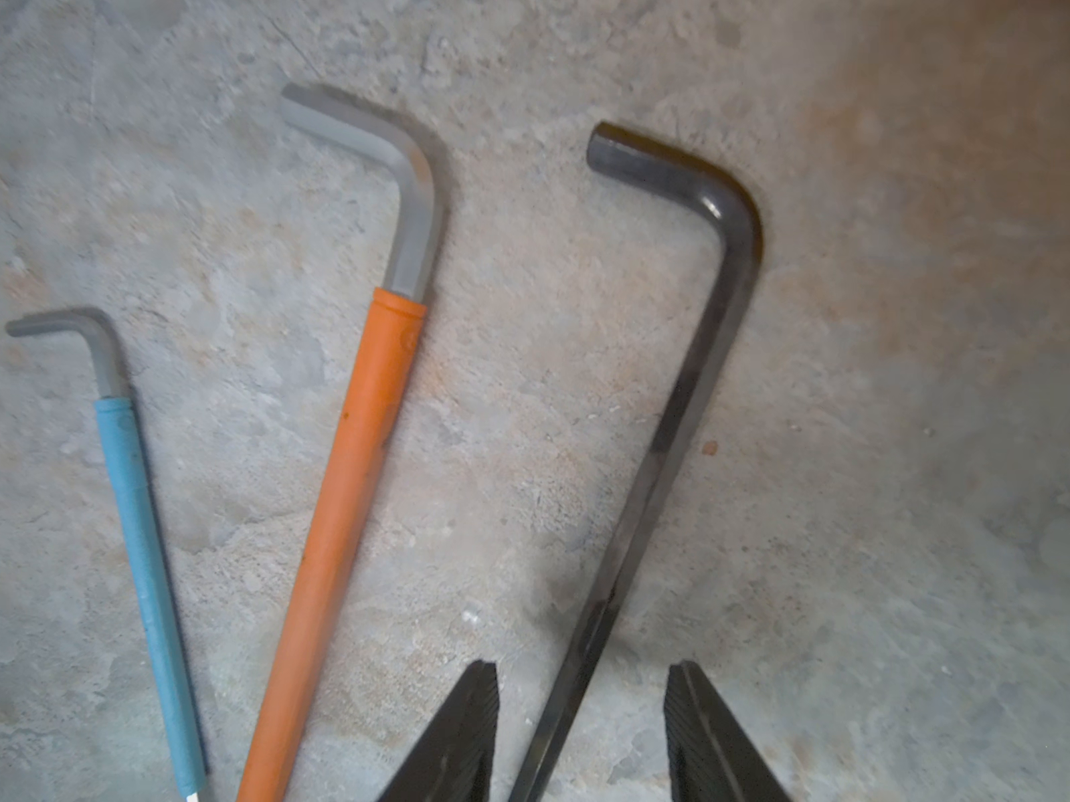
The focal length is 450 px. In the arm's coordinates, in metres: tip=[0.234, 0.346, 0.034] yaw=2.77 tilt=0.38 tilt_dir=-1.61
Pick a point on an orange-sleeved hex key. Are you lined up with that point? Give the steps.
Orange-sleeved hex key: pixel (321, 114)
Spot straight below the gripper: (596, 625)
Gap right in the picture ≈ -0.064 m
Gap up in the picture ≈ 0.115 m
Picture right, in the arm's axes = (cos(yaw), sin(yaw)) = (cos(2.77), sin(2.77)) = (-0.932, 0.363)
Picture up, in the arm's axes = (-sin(yaw), cos(yaw)) = (-0.363, -0.932)
Move = gap right × picture right + gap up × picture up = -0.064 × (-0.932, 0.363) + 0.115 × (-0.363, -0.932) = (0.018, -0.130) m
Goal = tip + move = (0.234, 0.346) + (0.018, -0.130) = (0.252, 0.216) m
Length of the move = √(0.018² + (-0.130)²) = 0.131 m
Lined up (within 0.02 m)? 0.131 ≥ 0.02, so no
